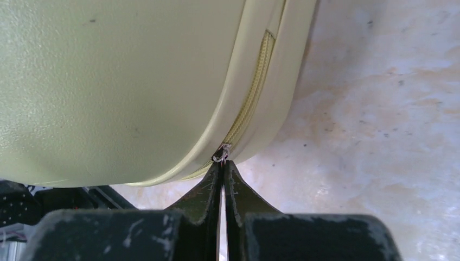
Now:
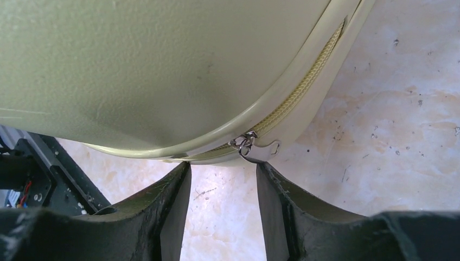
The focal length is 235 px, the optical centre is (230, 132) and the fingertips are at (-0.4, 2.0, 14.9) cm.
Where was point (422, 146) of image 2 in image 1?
[408, 126]
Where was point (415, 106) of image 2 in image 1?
[396, 87]
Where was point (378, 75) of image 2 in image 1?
[357, 62]
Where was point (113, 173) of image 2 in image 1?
[141, 190]
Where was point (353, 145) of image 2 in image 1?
[345, 134]
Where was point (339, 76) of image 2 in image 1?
[320, 68]
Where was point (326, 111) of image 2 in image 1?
[314, 105]
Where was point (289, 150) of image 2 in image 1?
[287, 147]
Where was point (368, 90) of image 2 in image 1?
[350, 78]
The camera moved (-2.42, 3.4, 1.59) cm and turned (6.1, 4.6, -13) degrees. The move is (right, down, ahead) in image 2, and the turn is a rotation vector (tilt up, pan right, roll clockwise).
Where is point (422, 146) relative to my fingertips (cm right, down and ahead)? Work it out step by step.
In image 1: (408, 126)
Lens distortion: small
Corrected for the turn = (408, 126) rotated by (-6.1, -4.6, 13) degrees = (376, 187)
Disparity in x = 376 - 422 = -46 px
Pixels from centre = 376 - 230 = 146 px
Depth = (focal length * move right - pixels from centre * move ahead) / disparity = (235 * (-2.42) - 146 * 1.59) / (-46) = (-568.7 - 232.14) / (-46) = -800.84 / (-46) = 17.4 cm
Right of the camera ~ 14.5 cm
Down from the camera ~ 1.1 cm
From the fingertips = (right, down, depth) - fingertips = (14.5, 1.1, 17.4) - (-0.4, 2.0, 14.9) = (14.9, -0.9, 2.5) cm
Between the fingers? no
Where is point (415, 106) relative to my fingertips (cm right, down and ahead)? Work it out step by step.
In image 1: (396, 87)
Lens distortion: small
Corrected for the turn = (396, 87) rotated by (-6.1, -4.6, 13) degrees = (371, 148)
Disparity in x = 371 - 415 = -44 px
Pixels from centre = 371 - 230 = 141 px
Depth = (focal length * move right - pixels from centre * move ahead) / disparity = (235 * (-2.42) - 141 * 1.59) / (-44) = (-568.7 - 224.19) / (-44) = -792.89 / (-44) = 18.0 cm
Right of the camera ~ 14.4 cm
Down from the camera ~ -2.0 cm
From the fingertips = (right, down, depth) - fingertips = (14.4, -2.0, 18.0) - (-0.4, 2.0, 14.9) = (14.8, -4.0, 3.1) cm
Between the fingers? no
